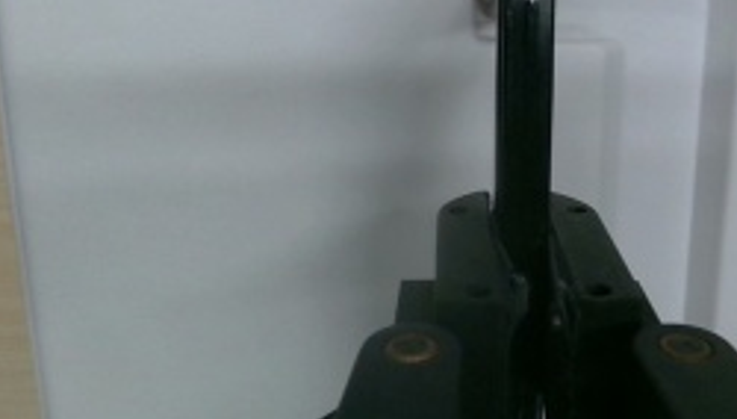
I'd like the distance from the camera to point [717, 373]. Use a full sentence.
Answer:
In camera coordinates, point [717, 373] has a depth of 65 mm.
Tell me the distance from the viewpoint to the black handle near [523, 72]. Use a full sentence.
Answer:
The depth of the black handle near [523, 72] is 86 mm.
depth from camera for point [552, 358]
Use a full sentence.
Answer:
Measured from the camera, point [552, 358] is 84 mm away.
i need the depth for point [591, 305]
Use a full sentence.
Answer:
The z-distance from the camera to point [591, 305] is 75 mm.
